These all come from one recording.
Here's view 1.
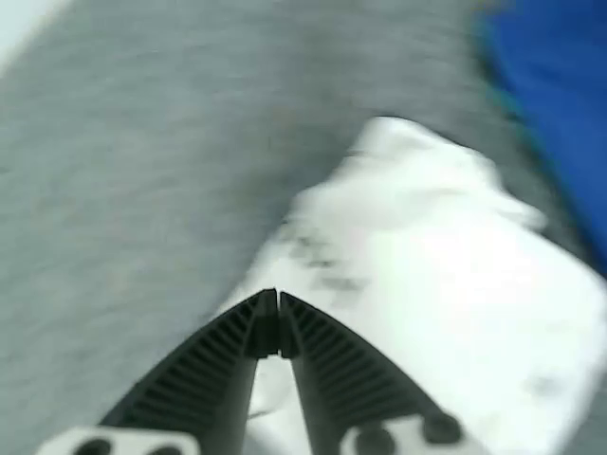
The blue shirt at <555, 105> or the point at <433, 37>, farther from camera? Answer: point at <433, 37>
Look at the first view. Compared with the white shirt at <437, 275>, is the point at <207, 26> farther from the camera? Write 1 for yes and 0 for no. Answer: 1
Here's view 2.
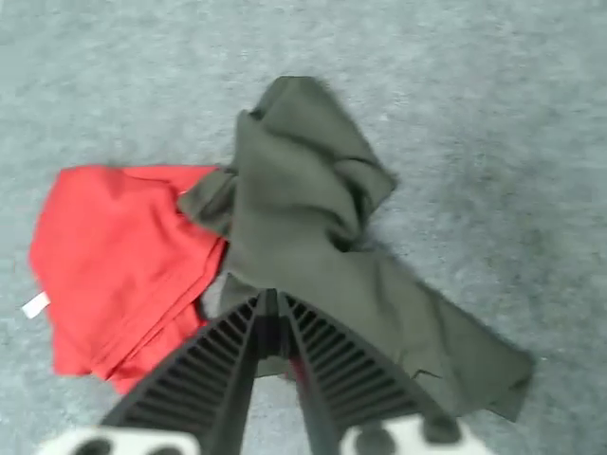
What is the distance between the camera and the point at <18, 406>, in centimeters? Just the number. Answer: 35.4
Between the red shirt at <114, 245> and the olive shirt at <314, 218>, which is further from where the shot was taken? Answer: red shirt
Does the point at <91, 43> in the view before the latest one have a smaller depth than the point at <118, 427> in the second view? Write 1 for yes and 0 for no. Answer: 0
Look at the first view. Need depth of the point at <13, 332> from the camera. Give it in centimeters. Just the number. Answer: 25.5
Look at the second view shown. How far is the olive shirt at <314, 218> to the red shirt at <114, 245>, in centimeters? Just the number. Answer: 16.2
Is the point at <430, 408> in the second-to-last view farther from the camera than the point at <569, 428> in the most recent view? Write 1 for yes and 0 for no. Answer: 0
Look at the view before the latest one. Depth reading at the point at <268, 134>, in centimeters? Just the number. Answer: 25.3
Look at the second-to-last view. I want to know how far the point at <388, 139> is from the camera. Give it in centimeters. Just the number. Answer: 24.1
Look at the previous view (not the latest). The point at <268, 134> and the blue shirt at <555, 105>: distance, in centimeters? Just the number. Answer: 15.0
